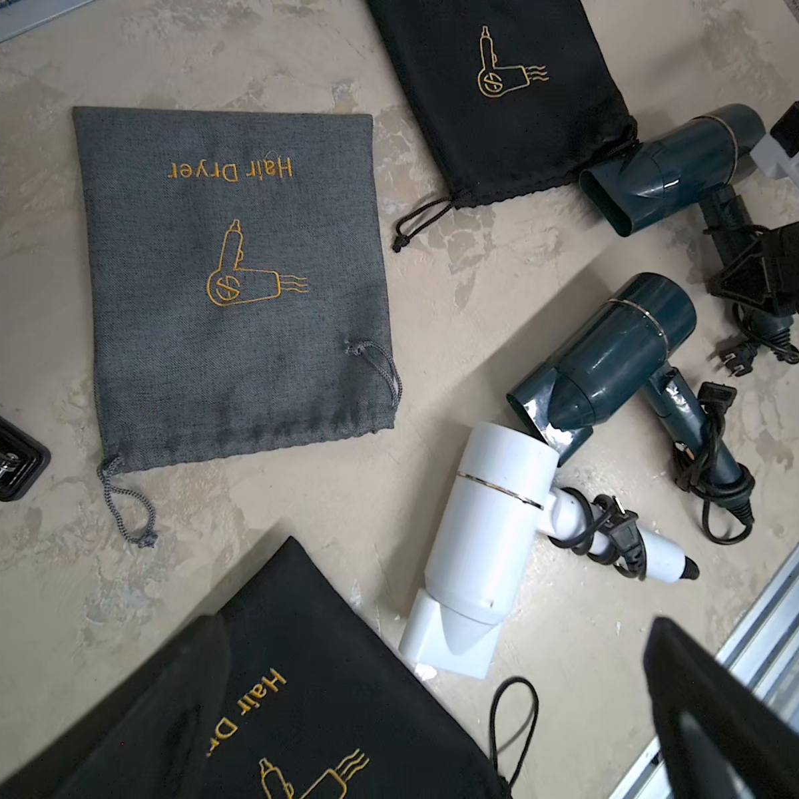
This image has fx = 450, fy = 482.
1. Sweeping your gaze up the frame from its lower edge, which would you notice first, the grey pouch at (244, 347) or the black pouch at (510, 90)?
the grey pouch
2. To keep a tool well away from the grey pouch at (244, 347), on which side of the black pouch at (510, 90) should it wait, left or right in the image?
right
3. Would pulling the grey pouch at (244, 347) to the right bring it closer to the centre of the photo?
yes
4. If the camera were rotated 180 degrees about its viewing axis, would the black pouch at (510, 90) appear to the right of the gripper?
no
